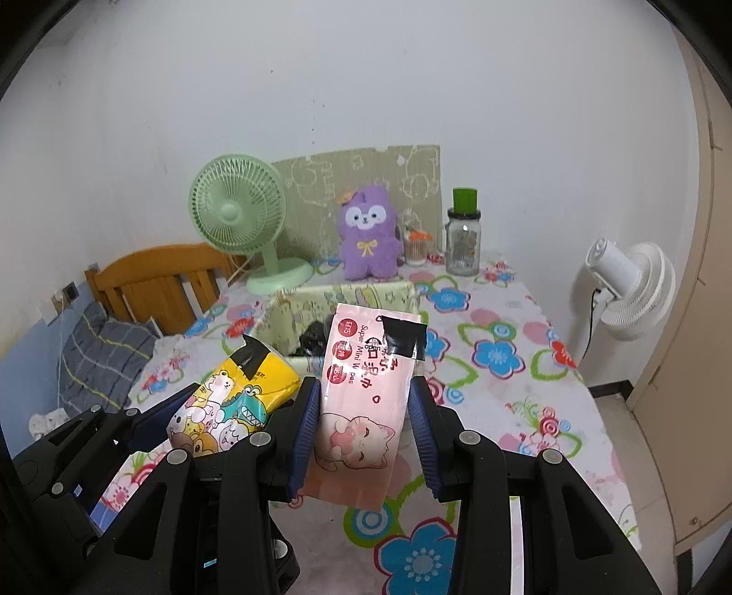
To pick up the purple plush, how wide is it across (cm)? Spell it out.
Twelve centimetres.
Estimate depth: the fabric storage box. I need it in cm. Spell it out.
Forty-one centimetres.
Which of the yellow pack or the purple plush is the shorter distance from the camera?
The yellow pack.
